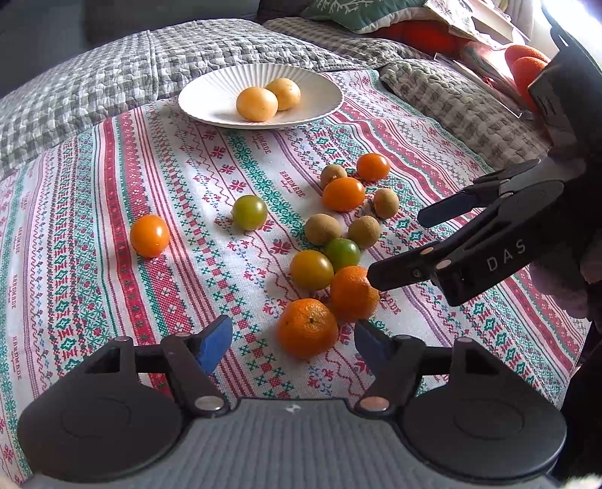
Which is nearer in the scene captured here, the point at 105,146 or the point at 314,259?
the point at 314,259

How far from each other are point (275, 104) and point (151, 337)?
0.277 m

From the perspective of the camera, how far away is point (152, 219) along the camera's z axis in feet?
0.642

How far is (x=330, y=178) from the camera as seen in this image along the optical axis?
0.822 feet

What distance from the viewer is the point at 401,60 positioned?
1.389ft

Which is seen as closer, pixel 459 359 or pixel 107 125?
pixel 459 359

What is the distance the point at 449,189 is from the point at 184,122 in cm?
33.1

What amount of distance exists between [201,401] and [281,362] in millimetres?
111

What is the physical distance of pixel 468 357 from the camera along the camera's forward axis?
7.8 cm

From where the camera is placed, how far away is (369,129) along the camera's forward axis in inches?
12.76

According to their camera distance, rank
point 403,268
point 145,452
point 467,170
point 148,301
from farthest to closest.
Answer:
point 467,170
point 148,301
point 403,268
point 145,452

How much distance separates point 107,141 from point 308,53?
366mm

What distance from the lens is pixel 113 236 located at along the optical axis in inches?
8.36

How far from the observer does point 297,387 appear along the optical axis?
0.159 metres

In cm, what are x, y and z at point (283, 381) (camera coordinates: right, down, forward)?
(-0.6, 7.6, 16.0)

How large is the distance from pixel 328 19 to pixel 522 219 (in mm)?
862

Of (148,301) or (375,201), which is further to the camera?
(375,201)

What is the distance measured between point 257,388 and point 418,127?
0.389 m

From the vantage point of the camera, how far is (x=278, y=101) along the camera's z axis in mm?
316

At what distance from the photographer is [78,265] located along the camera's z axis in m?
0.192

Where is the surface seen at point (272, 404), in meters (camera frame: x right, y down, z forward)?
(-0.005, 0.036, 0.061)

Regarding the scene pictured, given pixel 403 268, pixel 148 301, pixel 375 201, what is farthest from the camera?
pixel 375 201

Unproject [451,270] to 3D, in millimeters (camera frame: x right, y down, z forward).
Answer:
(63, 5, 98)
